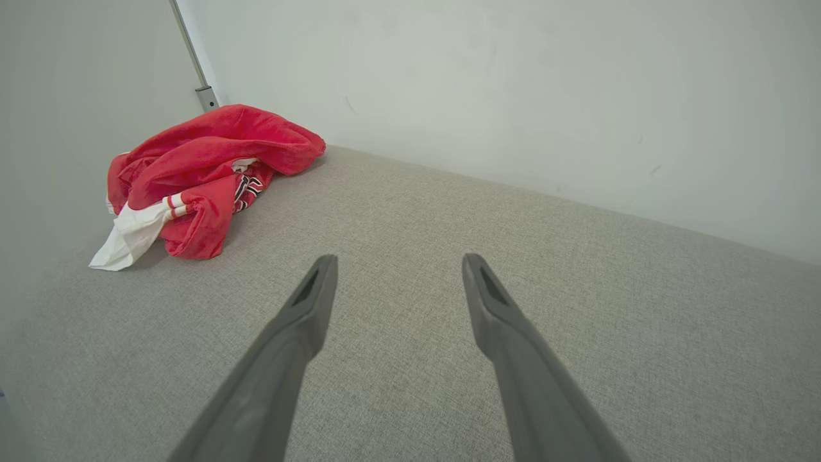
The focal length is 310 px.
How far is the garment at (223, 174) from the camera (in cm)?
35.7
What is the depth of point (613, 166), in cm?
46.3
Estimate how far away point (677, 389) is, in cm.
18.5
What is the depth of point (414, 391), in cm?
19.5
